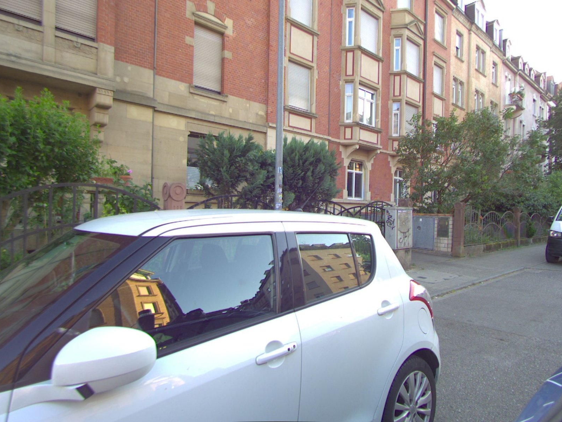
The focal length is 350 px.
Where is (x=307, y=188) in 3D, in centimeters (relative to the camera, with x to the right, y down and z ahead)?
(52, -43, 692)

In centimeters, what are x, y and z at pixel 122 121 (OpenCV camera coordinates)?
(-452, -247, 987)

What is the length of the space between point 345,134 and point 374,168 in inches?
118

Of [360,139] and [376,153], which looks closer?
[360,139]

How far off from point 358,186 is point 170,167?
10824 millimetres

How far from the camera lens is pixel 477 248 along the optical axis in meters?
12.3

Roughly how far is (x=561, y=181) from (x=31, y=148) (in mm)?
28320

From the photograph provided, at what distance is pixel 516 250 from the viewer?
13.4m

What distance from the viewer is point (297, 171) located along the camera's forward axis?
6518 mm

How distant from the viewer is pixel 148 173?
10381mm

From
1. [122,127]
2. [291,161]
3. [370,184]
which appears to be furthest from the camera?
[370,184]

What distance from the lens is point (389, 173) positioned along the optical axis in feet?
64.2

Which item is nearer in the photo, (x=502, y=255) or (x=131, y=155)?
(x=131, y=155)

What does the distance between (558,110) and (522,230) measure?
26332 millimetres

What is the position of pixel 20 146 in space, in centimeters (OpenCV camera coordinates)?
(-290, -69, 384)

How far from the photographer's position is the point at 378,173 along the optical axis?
61.9ft

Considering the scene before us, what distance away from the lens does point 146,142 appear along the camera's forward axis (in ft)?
33.9

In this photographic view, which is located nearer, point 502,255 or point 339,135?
point 502,255

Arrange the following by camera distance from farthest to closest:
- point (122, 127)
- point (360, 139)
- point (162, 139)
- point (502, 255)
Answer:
1. point (360, 139)
2. point (502, 255)
3. point (162, 139)
4. point (122, 127)

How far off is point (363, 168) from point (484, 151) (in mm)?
6850

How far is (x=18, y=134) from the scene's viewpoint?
3787 millimetres

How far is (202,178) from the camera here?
20.7 ft

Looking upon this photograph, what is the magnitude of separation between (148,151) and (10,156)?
6.80 meters
